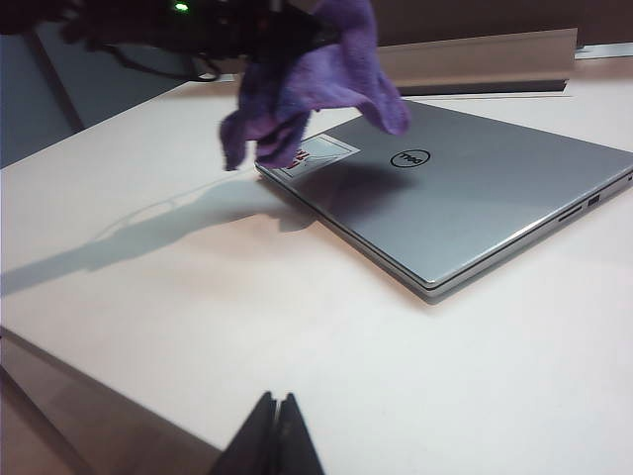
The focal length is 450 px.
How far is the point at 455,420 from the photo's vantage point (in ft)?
0.761

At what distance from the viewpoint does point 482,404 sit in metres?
0.236

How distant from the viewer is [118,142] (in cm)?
81.4

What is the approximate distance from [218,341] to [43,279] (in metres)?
0.246

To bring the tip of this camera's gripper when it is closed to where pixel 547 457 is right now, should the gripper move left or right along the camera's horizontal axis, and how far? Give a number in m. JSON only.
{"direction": "right", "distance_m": 0.112}

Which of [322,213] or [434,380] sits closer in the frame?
[434,380]

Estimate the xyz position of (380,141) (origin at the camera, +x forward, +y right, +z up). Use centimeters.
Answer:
(50.8, 6.6, 10.7)

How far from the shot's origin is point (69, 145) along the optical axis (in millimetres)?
874

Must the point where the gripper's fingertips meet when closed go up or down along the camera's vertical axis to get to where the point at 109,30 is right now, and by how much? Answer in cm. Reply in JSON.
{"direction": "up", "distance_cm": 18.3}

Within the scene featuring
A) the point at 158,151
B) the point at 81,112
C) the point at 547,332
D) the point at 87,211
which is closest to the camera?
the point at 547,332

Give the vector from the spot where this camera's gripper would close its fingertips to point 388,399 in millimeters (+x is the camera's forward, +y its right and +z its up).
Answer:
(154, 46, -53)

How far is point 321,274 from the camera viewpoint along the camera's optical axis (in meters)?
0.358

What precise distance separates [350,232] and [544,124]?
28.7 centimetres

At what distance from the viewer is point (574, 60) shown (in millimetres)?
620

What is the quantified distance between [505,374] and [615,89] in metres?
0.459

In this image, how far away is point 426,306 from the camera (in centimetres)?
30.3

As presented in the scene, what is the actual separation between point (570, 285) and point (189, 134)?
0.645 meters

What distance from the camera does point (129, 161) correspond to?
0.710m

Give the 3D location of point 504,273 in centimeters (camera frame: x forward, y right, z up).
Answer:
(31.4, 12.7, -2.6)

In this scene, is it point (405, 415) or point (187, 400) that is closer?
point (405, 415)

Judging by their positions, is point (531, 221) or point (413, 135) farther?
point (413, 135)

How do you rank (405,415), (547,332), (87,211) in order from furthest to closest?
(87,211) > (547,332) > (405,415)

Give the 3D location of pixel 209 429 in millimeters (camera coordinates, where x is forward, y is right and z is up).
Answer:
(259, -65, -111)

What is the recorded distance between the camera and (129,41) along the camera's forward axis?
33.1cm

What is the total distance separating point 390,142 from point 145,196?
31.5cm

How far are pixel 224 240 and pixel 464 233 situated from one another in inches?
8.90

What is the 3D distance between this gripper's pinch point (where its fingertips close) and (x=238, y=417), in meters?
0.183
